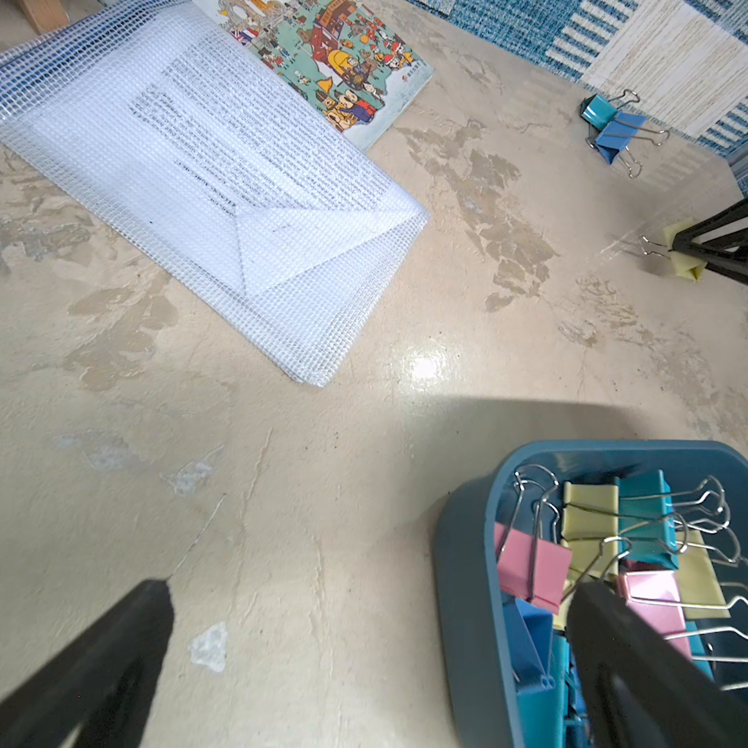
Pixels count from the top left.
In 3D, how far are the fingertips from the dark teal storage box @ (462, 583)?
about 12.1 centimetres

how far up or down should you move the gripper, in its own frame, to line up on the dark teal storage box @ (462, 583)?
8.9 centimetres down

